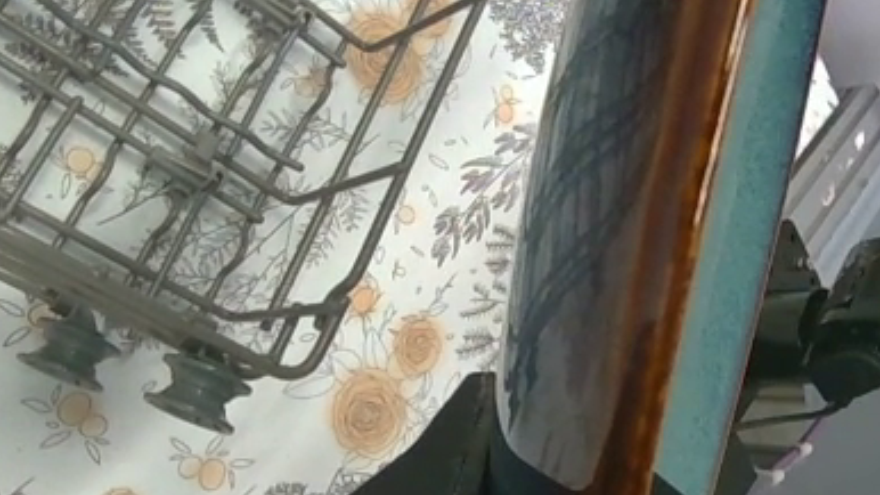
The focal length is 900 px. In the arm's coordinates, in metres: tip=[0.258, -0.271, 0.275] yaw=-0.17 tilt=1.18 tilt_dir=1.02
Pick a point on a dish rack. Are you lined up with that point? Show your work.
Dish rack: pixel (156, 195)
Where the gripper would land if it went straight down: (162, 407)
Error right in the image ≈ 0.022 m
Error up in the image ≈ 0.086 m
Image right, in the arm's axes = (cos(yaw), sin(yaw)) = (cos(-0.17), sin(-0.17)) = (0.986, -0.169)
Image up, in the arm's axes = (-sin(yaw), cos(yaw)) = (0.169, 0.986)
Move = error right × image right + error up × image up = 0.022 × (0.986, -0.169) + 0.086 × (0.169, 0.986) = (0.036, 0.081) m
Target = tip + move = (0.258, -0.271) + (0.036, 0.081) = (0.294, -0.190) m
Distance to move = √(0.036² + 0.081²) = 0.089 m
Lined up (within 0.02 m)? 0.089 ≥ 0.02, so no
